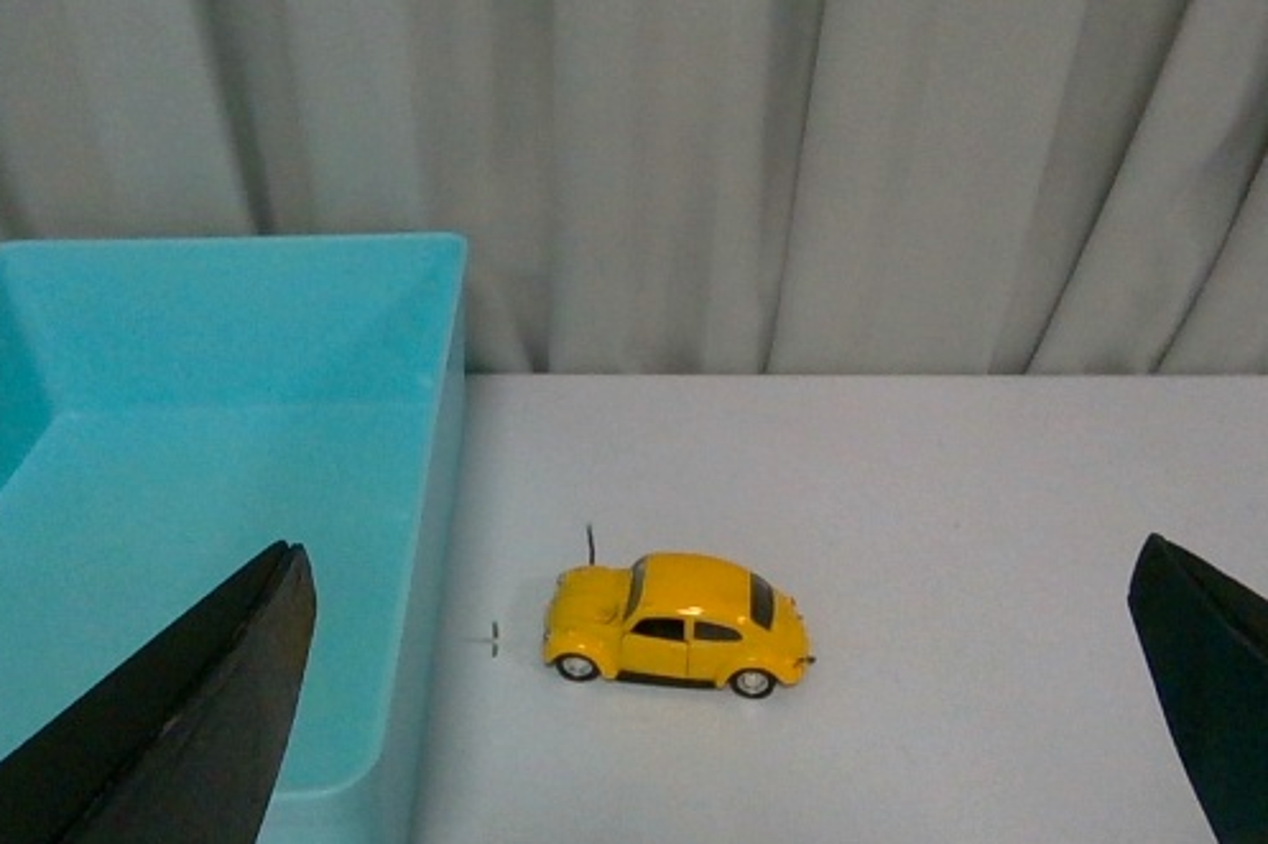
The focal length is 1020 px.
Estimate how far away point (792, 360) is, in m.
0.59
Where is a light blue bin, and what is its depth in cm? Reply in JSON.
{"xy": [95, 424], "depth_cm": 53.8}
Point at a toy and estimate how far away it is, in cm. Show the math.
Pixel: (679, 620)
Endpoints: (549, 610), (806, 633)
Size in the image = sqrt((806 - 549)^2 + (633 - 610)^2) = 258 px
Real size: about 10.2 cm
Depth = focal length * real size / size in the image = 1020 * 10.2 / 258 = 40.3 cm
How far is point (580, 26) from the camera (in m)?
0.47
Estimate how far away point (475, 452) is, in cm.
52.7
